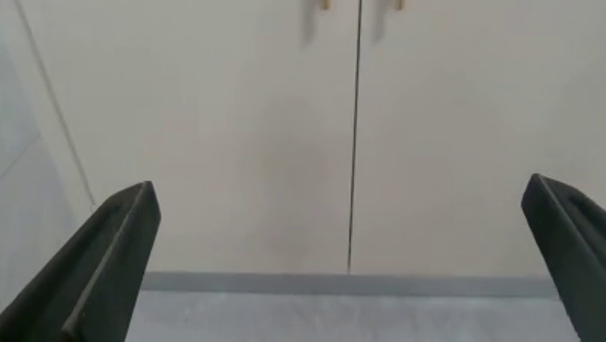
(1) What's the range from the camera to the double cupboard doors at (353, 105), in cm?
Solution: 58.9
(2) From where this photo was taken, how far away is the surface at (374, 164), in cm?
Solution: 63.6
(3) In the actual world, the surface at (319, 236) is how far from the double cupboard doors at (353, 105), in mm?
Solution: 212
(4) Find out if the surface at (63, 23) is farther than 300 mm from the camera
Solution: Yes
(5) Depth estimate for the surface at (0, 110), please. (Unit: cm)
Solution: 57.4
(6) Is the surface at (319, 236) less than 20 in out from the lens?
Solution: No
